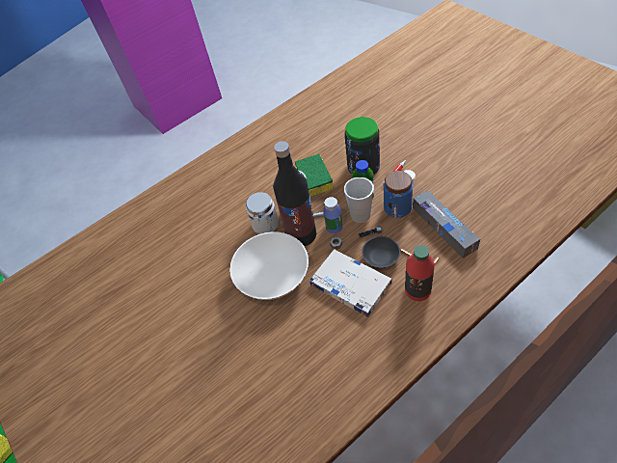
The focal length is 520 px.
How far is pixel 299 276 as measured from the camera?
46.72 inches

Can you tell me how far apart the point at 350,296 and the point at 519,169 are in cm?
57.0

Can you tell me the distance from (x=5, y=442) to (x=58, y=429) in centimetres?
83.9

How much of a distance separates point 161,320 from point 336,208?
48.0 cm

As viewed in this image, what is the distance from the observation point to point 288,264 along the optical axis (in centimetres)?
122.6

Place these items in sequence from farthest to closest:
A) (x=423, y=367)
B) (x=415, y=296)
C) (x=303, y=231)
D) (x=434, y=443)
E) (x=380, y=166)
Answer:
(x=380, y=166), (x=303, y=231), (x=415, y=296), (x=423, y=367), (x=434, y=443)

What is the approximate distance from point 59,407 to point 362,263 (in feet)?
2.359

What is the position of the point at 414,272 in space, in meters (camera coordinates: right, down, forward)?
(0.215, 0.083, 1.051)

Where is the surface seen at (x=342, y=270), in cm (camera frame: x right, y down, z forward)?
(7.8, 8.9, 117.8)

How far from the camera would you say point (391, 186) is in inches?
47.28

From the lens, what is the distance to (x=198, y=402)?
3.467 ft

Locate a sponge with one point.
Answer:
(315, 175)

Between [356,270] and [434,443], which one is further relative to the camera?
[356,270]

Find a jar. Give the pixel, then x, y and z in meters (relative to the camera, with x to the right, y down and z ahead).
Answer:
(262,213), at (-0.109, -0.042, 1.227)

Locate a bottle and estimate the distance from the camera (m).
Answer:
(419, 274), 1.047 m

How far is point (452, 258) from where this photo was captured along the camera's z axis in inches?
46.74

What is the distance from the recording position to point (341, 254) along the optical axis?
3.955ft

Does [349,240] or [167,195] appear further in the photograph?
[167,195]

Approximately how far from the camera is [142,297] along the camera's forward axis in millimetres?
1228

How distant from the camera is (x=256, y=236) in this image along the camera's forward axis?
1.230 meters
